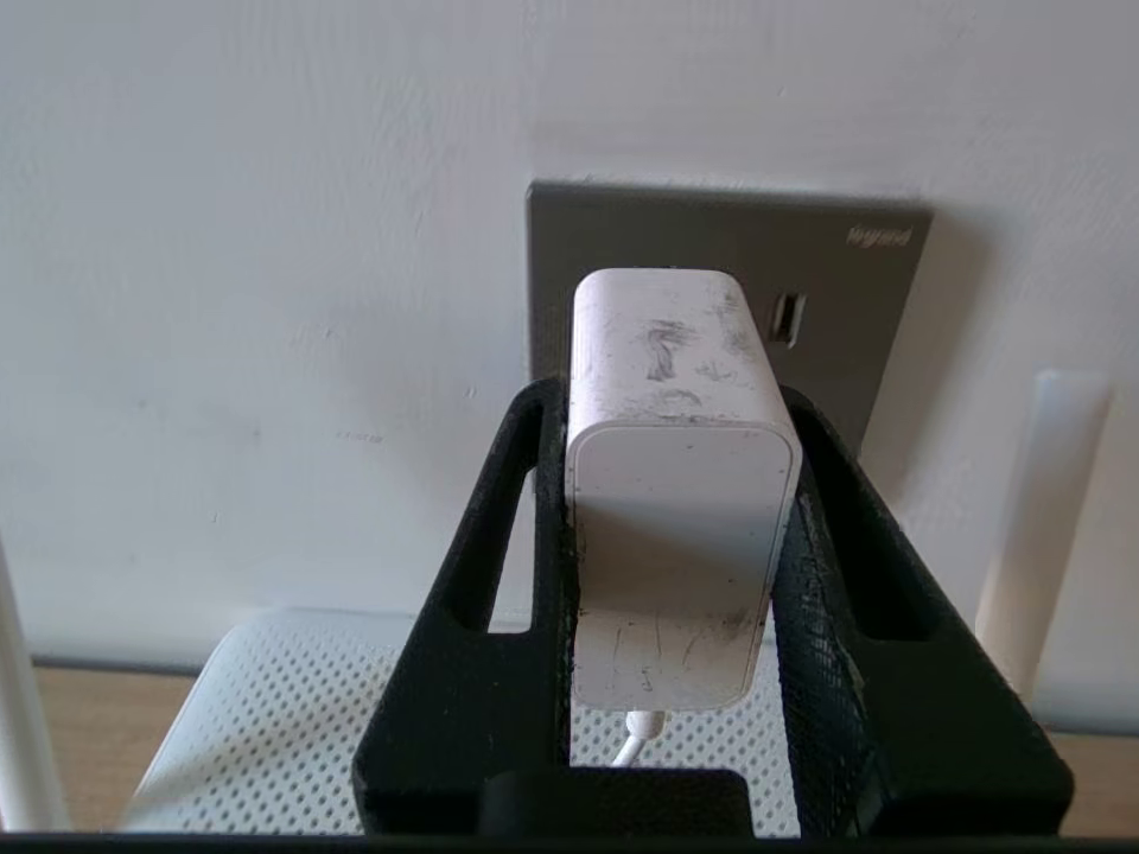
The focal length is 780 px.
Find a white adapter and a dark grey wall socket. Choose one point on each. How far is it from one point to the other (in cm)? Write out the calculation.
White adapter: at (681, 473), depth ≈ 9.6 cm
Dark grey wall socket: at (858, 297), depth ≈ 18.1 cm
Difference in the image plane ≈ 6.3 cm
Depth difference = 18.1 - 9.6 = 8.5 cm
Total distance = √(difference in the image plane² + depth difference²) = √(6.3² + 8.5²) = 10.6 cm
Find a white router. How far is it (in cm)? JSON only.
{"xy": [288, 711], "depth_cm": 23.9}
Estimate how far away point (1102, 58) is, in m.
0.157
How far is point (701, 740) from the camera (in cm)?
22.6
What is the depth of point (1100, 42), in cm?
15.6
